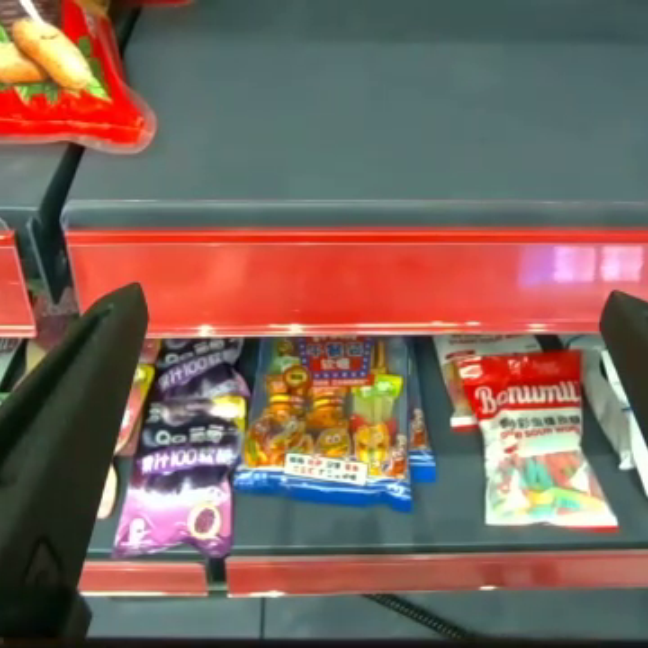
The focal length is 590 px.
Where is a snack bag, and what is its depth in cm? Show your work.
Pixel: (524, 393)
Endpoints: (521, 355), (551, 523)
Apparent size = √((551 − 521)² + (523 − 355)²) = 171 px
True size ≈ 16.7 cm
Distance from the camera = focal length × true size / apparent size = 590 × 16.7 / 171 = 57.6 cm
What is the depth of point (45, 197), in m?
0.206
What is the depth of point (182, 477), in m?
0.542
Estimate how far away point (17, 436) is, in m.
0.083
